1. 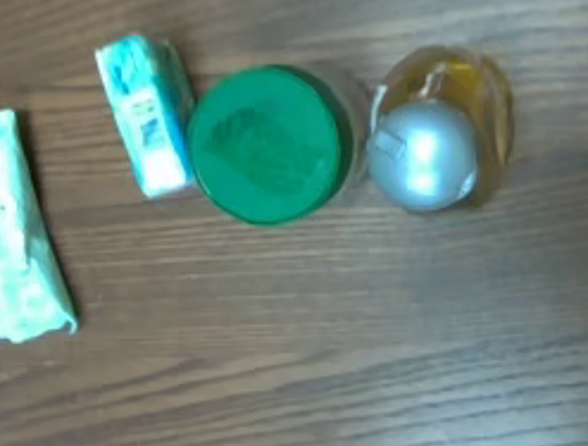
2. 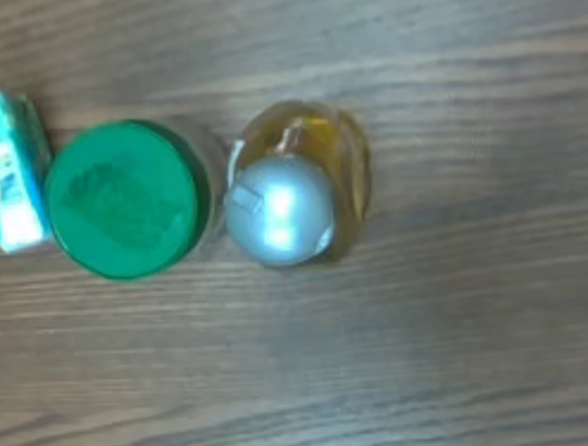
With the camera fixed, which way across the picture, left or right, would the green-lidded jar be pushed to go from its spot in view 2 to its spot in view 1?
Right
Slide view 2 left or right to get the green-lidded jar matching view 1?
Right
